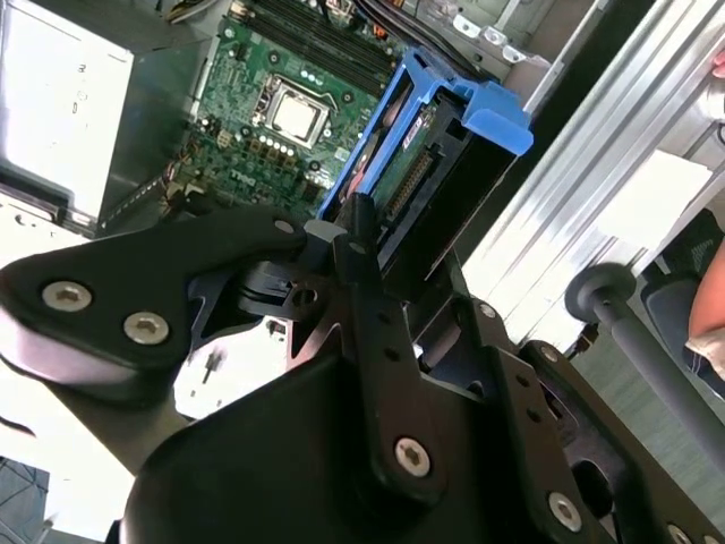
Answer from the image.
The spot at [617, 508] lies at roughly 8.9 cm from the camera.
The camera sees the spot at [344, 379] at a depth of 8.1 cm.
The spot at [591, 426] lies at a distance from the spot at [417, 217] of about 7.1 cm.
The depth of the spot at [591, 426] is 10.1 cm.
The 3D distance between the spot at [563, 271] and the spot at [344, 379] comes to 50.5 cm.
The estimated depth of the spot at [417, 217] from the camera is 13.4 cm.
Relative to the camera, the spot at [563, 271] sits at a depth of 52.5 cm.
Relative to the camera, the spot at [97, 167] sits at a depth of 31.7 cm.
